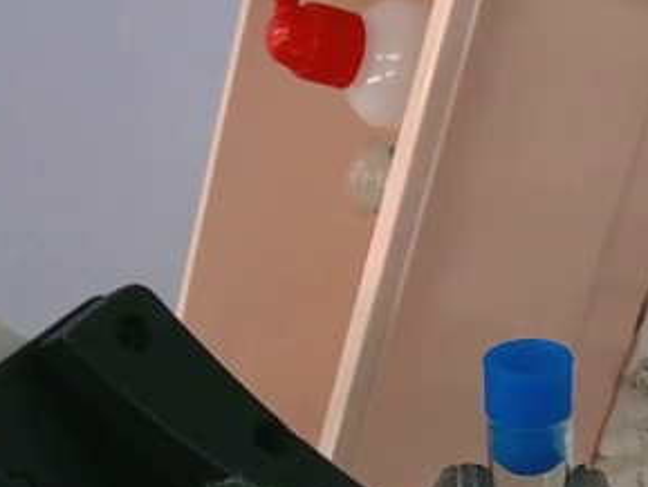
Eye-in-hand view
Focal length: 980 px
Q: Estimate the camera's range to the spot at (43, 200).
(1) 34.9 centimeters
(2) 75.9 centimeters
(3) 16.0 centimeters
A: 2
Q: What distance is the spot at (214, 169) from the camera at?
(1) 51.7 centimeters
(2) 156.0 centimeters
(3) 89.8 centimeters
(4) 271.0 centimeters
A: 1
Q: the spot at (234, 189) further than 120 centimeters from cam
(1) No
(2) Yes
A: 1
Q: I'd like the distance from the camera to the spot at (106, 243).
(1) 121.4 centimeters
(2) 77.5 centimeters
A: 2
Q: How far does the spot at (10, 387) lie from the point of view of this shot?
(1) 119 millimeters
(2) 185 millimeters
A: 2
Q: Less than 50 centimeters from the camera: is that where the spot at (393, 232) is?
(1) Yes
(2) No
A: 1
